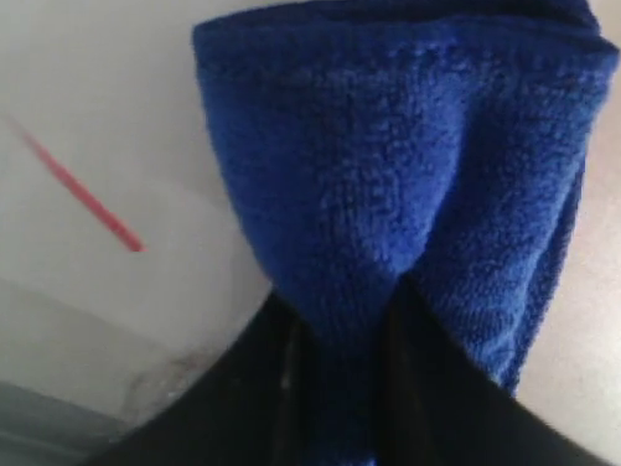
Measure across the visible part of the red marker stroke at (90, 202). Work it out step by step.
True span ≈ 3.7 cm
Opposite edges: (7, 122), (140, 250)
Span in pixels = √((140 - 7)² + (250 - 122)²) = 185 px
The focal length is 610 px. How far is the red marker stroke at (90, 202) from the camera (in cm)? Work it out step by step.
Distance = focal length × true span / span in pixels = 610 × 3.7 / 185 = 12.2 cm
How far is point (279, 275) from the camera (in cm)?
9.2
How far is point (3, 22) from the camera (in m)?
0.106
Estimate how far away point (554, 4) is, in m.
0.113
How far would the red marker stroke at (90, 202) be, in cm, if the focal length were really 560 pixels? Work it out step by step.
Distance = focal length × true span / span in pixels = 560 × 3.7 / 185 = 11.2 cm
